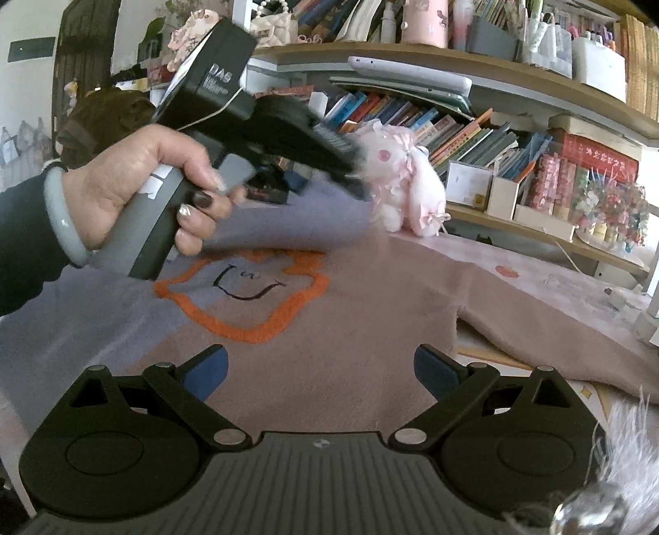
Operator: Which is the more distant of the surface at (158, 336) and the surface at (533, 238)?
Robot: the surface at (533, 238)
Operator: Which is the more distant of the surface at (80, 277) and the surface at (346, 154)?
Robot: the surface at (80, 277)
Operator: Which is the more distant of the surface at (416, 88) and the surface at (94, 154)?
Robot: the surface at (94, 154)
